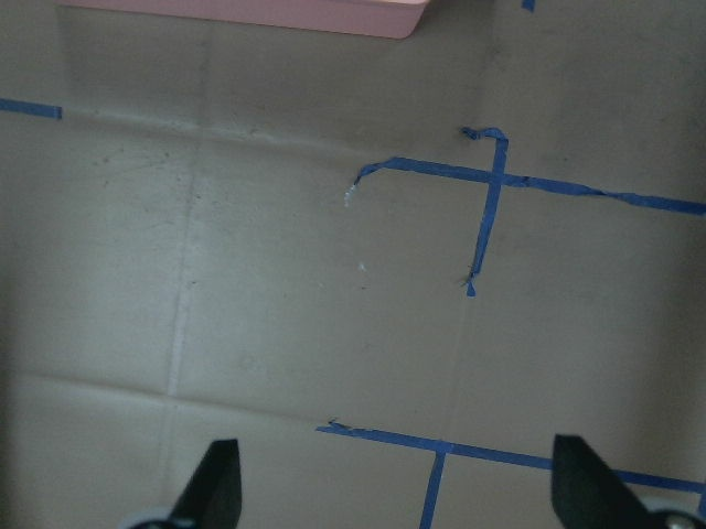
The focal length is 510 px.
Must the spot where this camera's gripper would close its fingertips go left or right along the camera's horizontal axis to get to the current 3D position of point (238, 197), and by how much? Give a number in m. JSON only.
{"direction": "left", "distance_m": 0.111}

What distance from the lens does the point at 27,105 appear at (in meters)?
0.437

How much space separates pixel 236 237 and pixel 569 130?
0.292 meters

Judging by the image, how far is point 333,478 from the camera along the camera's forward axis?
469 millimetres

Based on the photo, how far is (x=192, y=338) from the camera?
1.502 ft

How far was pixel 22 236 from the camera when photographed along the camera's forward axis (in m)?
0.453

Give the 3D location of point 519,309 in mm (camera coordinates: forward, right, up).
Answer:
(441, 140, -38)

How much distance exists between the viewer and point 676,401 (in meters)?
0.445

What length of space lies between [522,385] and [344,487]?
0.609ft

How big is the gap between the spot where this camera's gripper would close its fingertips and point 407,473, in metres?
0.334

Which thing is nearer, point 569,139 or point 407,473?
point 569,139

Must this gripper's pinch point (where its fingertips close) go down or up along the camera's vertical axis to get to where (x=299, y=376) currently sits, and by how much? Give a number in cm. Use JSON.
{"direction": "down", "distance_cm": 4.2}

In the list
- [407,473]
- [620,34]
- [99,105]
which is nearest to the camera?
[620,34]

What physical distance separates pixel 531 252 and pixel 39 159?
430 mm

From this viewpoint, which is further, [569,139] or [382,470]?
[382,470]

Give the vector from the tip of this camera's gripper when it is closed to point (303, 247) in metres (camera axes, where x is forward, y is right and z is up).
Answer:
(0.282, -0.056, 0.072)

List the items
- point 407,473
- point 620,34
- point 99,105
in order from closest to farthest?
1. point 620,34
2. point 99,105
3. point 407,473

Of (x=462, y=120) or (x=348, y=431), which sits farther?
(x=348, y=431)

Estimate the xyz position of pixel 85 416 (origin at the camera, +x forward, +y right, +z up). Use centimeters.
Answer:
(47.3, -24.9, -14.0)

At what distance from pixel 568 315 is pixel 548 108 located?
0.572 ft

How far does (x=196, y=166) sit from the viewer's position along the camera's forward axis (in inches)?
17.22

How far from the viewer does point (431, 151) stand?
42.6cm

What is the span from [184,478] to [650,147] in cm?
50.0

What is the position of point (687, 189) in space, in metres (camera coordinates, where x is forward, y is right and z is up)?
(0.421, 0.274, 0.062)

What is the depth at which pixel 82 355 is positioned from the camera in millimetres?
465

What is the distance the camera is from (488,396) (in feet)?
1.483

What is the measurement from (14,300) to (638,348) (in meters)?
0.552
